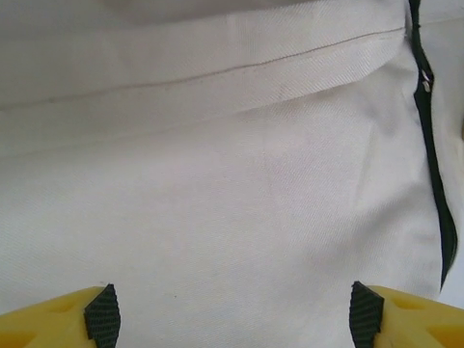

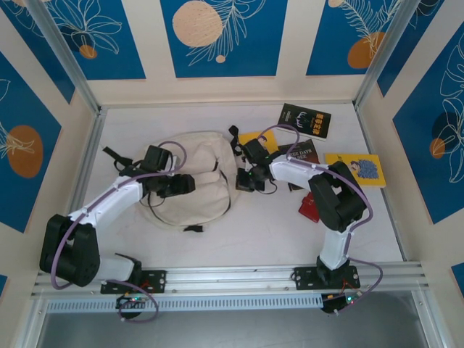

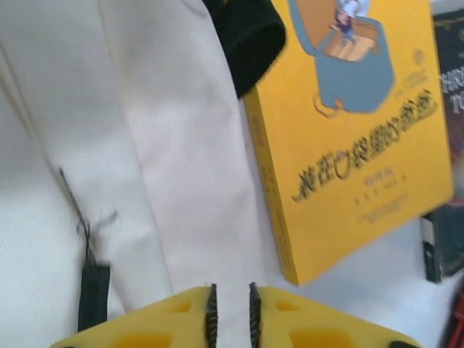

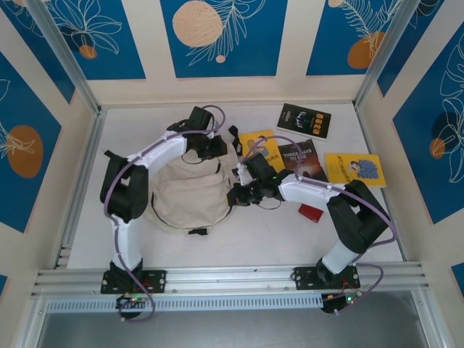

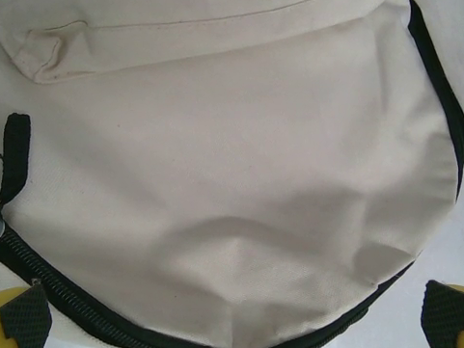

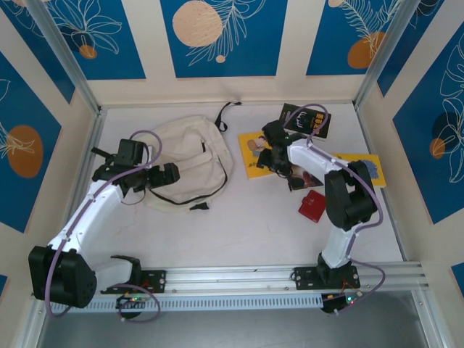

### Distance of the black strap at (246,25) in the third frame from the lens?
15.0 centimetres

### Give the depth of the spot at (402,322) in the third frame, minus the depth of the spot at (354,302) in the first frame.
21.1 centimetres

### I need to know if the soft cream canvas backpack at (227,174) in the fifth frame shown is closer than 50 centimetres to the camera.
Yes

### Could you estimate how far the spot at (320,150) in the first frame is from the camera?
18.1 centimetres

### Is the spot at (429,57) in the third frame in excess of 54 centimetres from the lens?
No

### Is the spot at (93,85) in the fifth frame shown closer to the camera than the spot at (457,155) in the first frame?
Yes

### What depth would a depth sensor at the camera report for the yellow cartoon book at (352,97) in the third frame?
21.9 centimetres

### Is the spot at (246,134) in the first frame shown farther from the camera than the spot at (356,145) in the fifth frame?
No

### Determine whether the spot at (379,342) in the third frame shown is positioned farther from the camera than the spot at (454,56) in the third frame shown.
No

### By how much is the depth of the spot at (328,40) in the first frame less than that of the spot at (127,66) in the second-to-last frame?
2.7 centimetres

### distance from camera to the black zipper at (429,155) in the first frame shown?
21.6 centimetres

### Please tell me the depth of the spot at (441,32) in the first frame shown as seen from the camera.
21.0 centimetres

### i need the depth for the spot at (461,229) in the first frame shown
26.6 centimetres

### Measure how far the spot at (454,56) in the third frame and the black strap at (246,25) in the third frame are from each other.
21.1 centimetres

